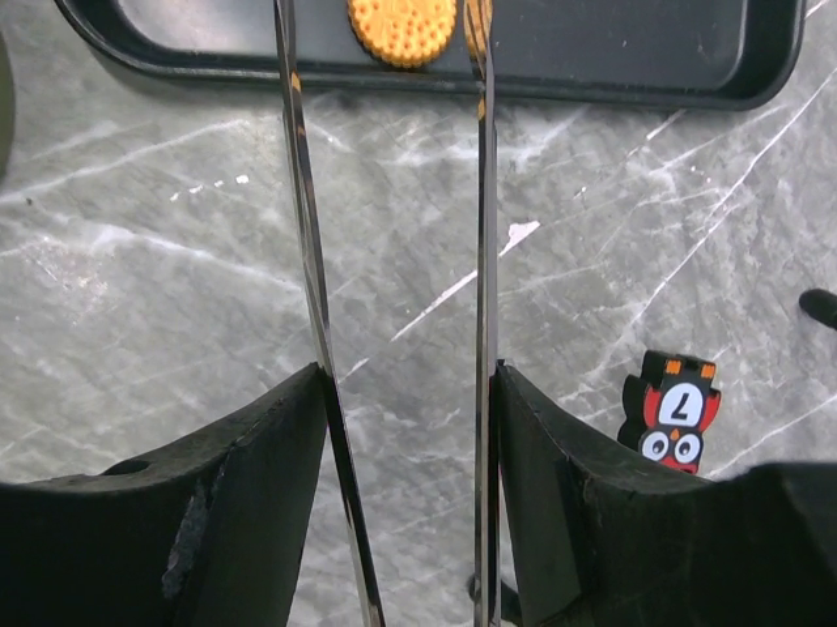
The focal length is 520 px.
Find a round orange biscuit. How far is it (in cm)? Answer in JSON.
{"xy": [402, 29], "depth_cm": 22.2}
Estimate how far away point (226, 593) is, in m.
0.08
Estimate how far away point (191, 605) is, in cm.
7.0
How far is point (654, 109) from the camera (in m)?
0.28
